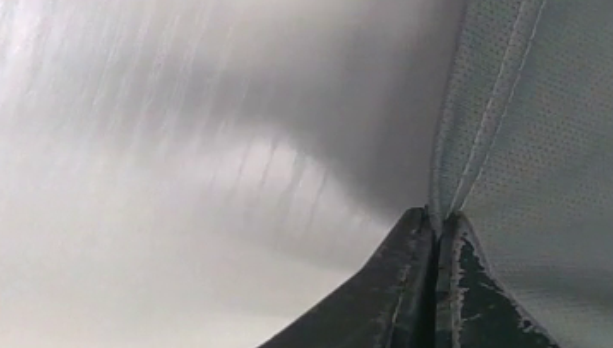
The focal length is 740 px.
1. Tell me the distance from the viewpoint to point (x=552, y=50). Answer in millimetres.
170 mm
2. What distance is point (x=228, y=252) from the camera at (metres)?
0.189 m
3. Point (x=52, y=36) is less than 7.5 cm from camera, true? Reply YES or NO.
NO
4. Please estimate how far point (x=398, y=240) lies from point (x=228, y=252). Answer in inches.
2.9 in
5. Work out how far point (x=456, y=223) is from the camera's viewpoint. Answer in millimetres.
132 mm
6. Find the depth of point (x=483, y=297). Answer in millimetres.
97 mm
